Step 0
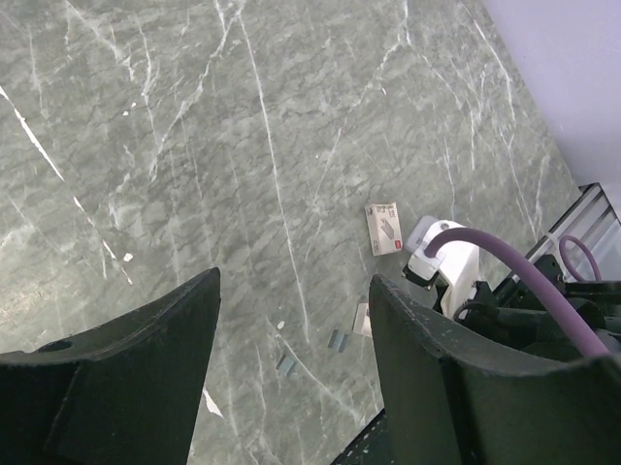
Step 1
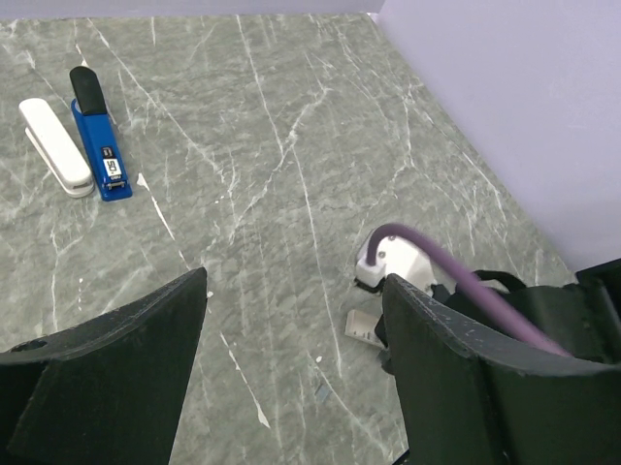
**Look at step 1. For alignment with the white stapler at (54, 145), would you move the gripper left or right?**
left

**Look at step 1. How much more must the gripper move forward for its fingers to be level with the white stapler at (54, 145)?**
~9.2 inches

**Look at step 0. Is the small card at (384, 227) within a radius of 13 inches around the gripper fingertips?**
yes

